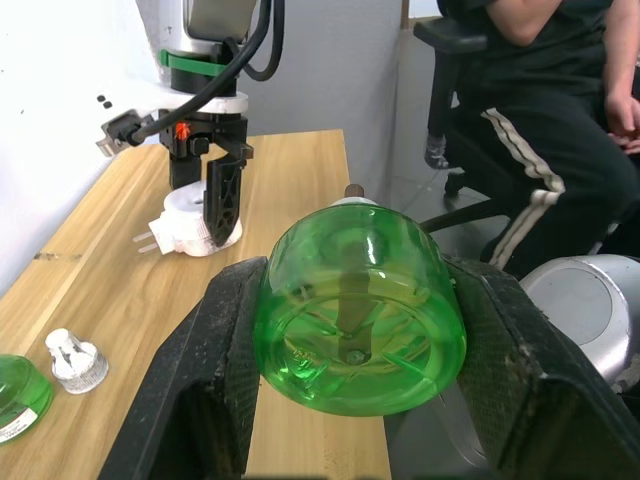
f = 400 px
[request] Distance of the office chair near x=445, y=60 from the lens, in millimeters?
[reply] 858 mm
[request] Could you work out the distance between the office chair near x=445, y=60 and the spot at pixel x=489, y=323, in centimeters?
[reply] 92.2 cm
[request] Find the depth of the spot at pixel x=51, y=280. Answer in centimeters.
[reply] 32.7 cm
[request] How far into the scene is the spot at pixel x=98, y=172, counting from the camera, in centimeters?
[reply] 51.5 cm
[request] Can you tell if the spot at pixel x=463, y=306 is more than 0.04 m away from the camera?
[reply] Yes
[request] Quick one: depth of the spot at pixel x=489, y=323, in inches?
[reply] 2.7 in
